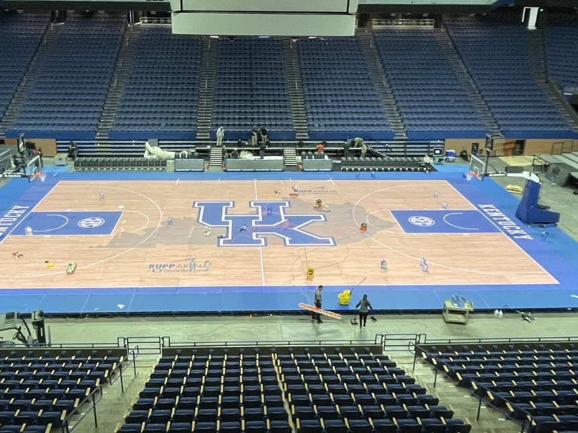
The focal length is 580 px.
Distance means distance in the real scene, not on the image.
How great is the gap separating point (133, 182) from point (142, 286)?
552 inches

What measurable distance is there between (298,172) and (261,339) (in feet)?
67.2

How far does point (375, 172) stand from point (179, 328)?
2181 cm

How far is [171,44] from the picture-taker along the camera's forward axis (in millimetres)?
49365

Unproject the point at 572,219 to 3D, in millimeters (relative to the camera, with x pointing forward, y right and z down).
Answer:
(30391, 14340, 158)

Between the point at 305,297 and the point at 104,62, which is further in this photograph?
the point at 104,62

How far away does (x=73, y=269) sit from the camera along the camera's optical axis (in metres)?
22.8

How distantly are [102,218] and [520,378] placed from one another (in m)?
20.9

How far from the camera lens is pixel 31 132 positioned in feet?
132

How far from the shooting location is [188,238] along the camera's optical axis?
86.8ft

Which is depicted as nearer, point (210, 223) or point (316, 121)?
point (210, 223)

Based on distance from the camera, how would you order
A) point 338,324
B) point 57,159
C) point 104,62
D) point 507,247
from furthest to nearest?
1. point 104,62
2. point 57,159
3. point 507,247
4. point 338,324

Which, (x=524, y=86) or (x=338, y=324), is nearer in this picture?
(x=338, y=324)

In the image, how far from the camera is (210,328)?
19.5 metres

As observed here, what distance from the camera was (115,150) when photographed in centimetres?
4052

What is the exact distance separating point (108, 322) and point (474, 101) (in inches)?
1419

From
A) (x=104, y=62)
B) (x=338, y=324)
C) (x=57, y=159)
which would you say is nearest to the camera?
(x=338, y=324)

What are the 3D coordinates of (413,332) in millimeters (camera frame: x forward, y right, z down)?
(19708, 4144, 3885)

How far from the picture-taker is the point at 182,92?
45.1m

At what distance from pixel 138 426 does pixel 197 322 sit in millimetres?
8996

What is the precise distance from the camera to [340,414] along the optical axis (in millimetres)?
11792

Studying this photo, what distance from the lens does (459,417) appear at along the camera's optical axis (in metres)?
13.5

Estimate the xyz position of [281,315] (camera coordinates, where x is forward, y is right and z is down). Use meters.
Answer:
(20.62, -0.29, 3.51)
